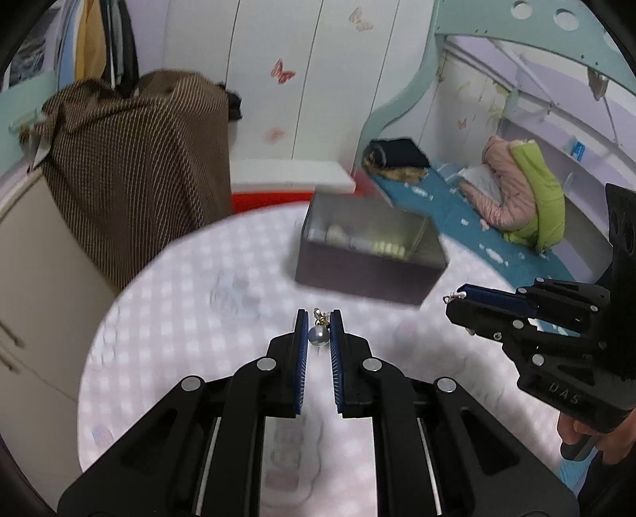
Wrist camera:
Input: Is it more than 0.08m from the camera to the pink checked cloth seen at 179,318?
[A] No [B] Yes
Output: [B]
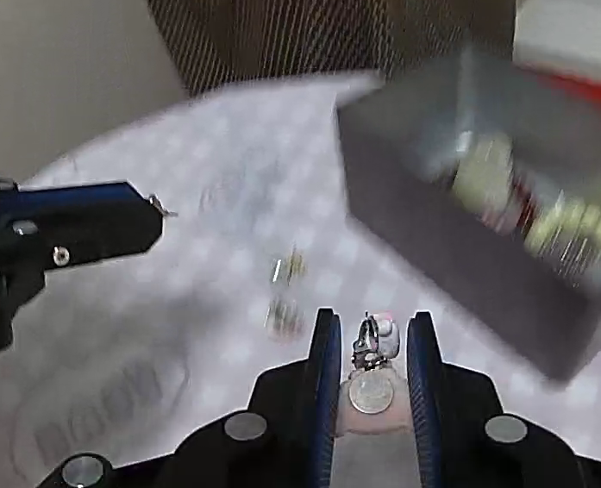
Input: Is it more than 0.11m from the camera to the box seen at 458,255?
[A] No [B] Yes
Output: [B]
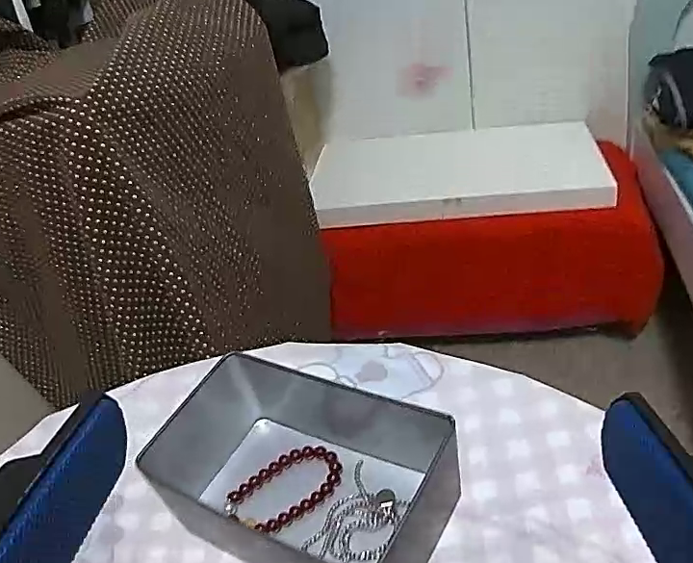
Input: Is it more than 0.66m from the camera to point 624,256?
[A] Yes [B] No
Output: [A]
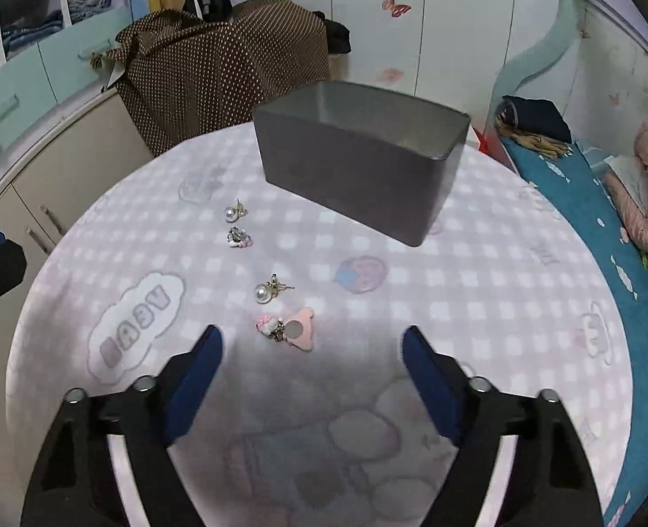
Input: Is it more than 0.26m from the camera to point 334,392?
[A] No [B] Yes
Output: [A]
